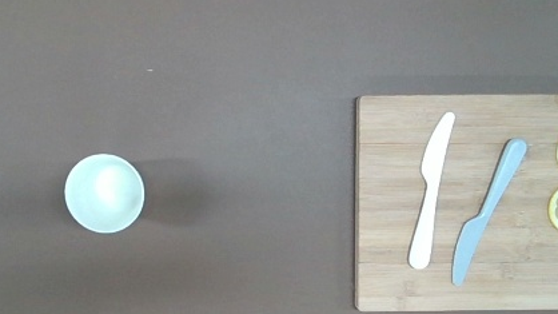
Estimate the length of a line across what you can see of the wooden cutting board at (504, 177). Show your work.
Actual size ≈ 23.4 cm
Edges: (504, 95), (504, 307)
Size in the image = 307 - 95 = 212 px
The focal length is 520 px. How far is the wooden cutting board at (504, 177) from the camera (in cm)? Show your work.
Depth = focal length * actual size / size in the image = 520 * 23.4 / 212 = 57.4 cm
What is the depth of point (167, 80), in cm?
56.9
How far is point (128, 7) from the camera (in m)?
0.565
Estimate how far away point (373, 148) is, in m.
0.560
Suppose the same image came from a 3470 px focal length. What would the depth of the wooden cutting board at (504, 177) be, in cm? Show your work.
Depth = focal length * actual size / size in the image = 3470 * 23.4 / 212 = 383.0 cm
